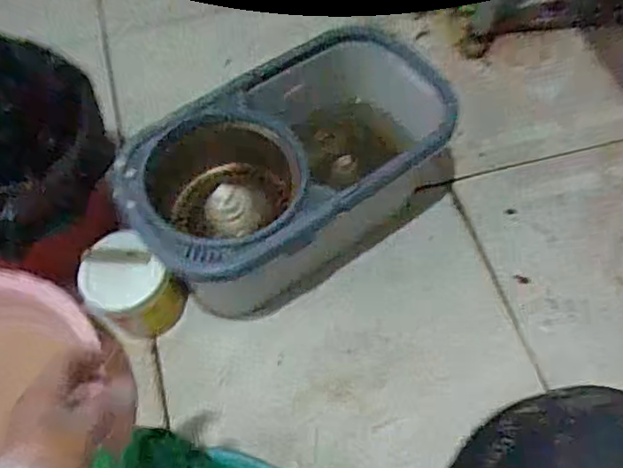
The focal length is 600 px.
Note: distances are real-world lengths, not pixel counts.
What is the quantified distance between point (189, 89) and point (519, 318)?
2.242 ft

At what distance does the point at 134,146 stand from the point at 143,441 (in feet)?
1.14

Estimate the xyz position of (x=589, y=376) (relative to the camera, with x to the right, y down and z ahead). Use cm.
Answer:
(38.7, 19.7, 83.8)

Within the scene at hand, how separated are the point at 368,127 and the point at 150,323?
0.43 metres

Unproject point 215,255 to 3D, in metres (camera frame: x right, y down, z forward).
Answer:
(-0.110, 0.025, 0.693)

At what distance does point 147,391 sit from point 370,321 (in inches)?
12.39

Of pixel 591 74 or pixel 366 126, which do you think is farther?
pixel 591 74

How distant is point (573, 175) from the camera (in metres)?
0.97

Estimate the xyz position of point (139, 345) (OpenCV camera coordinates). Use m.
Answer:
(-0.234, 0.151, 0.821)

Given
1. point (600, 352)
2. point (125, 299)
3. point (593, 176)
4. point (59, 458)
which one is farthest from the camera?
point (593, 176)

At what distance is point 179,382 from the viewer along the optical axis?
0.81 metres

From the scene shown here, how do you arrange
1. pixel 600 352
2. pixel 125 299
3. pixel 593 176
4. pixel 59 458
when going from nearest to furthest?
pixel 59 458
pixel 125 299
pixel 600 352
pixel 593 176

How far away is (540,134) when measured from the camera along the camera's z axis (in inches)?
38.78

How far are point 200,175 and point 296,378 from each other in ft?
0.99

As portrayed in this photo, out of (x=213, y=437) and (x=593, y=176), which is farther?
(x=593, y=176)

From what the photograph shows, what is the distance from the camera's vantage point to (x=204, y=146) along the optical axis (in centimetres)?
80.5

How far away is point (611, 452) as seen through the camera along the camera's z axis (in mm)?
341

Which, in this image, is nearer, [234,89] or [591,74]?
[234,89]

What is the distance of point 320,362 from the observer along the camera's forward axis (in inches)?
32.33

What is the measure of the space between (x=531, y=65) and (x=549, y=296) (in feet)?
1.44

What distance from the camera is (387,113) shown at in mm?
919

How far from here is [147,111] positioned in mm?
1045

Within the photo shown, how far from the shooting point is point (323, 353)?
2.712 feet
